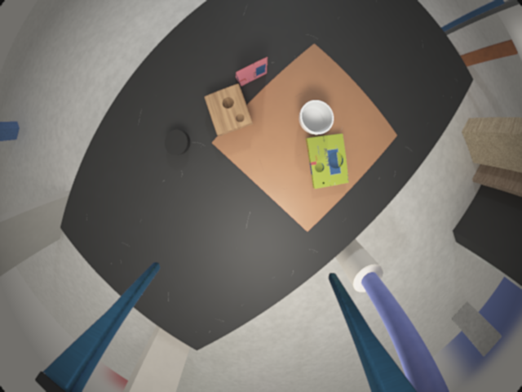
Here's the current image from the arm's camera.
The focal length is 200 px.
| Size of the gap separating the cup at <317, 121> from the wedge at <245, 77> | 100 millimetres |
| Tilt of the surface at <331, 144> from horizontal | 0° |
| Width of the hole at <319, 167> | 19 millimetres |
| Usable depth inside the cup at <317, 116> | 38 millimetres |
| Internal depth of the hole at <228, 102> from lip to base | 15 millimetres |
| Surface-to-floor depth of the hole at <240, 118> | 9 millimetres |
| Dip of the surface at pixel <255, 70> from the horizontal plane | 90° |
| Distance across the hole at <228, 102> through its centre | 22 millimetres |
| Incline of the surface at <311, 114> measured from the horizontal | 0° |
